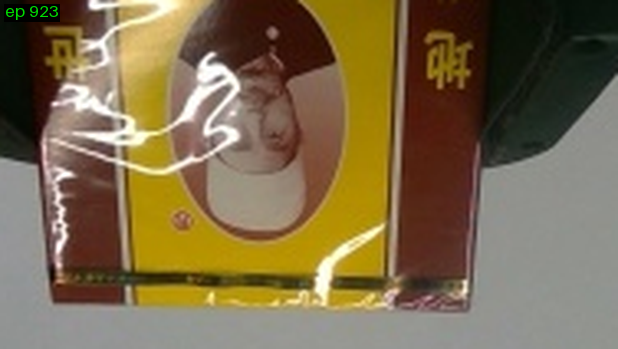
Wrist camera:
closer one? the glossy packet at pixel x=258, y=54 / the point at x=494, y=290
the glossy packet at pixel x=258, y=54
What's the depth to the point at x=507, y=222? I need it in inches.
9 inches
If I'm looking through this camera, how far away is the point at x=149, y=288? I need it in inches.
4 inches
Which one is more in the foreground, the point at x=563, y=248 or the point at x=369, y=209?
the point at x=369, y=209
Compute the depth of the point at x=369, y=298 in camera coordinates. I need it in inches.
3 inches
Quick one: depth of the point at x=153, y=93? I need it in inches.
3 inches
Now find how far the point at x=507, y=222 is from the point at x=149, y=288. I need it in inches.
6 inches
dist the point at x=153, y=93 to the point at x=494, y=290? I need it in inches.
7 inches
